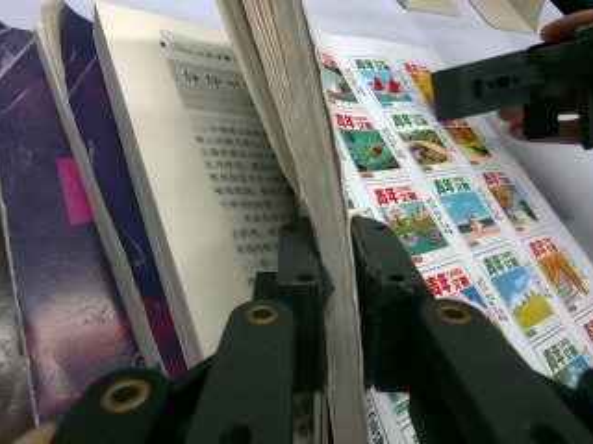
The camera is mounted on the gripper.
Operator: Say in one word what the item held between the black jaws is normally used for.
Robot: reading
Operator: Judging from the image, how far is pixel 445,54 from pixel 104,357? Use centimeters.
Robot: 33.4 centimeters.
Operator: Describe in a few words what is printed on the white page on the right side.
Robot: rows of small colourful magazine covers
Operator: What's the depth of the text pages at 214,185 in this frame? Use centimeters.
Robot: 13.7 centimeters.
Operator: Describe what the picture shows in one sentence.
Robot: A black gripper is holding a section of pages of an open book or magazine on a white surface, with dark purple-covered books to the left and part of another black gripper at the upper right.
Operator: distance the text pages at 214,185 and pixel 19,235
Use centimeters.
Robot: 5.8 centimeters.
